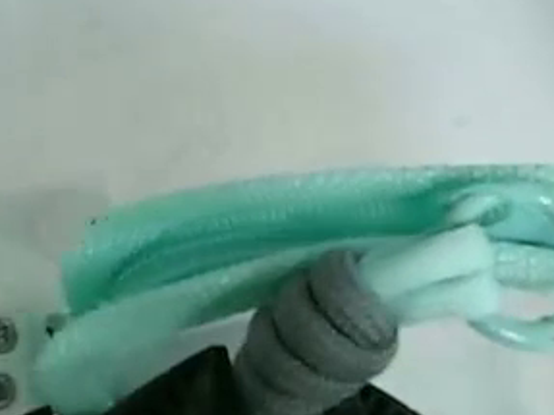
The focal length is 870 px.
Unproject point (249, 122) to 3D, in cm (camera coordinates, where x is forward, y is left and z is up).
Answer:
(36.3, 1.1, 3.5)

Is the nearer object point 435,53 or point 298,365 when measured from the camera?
point 298,365

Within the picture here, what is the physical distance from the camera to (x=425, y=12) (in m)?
0.406

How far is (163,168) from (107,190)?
0.024 meters

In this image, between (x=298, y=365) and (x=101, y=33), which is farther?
(x=101, y=33)

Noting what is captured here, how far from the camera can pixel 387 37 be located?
39.6 cm

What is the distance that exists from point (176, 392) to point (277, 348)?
0.051ft

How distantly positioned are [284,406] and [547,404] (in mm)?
265

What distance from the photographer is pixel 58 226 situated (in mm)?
328

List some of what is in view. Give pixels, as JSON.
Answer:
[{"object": "ring", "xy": [545, 280]}]

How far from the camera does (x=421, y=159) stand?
37.9cm

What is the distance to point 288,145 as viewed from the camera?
36.4cm

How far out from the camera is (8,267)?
0.318m

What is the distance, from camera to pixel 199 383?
12.2 centimetres

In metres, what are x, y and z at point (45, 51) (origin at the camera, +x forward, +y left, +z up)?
(0.351, 0.091, 0.061)

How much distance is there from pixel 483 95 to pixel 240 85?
11.4 cm

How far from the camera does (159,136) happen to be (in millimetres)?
350
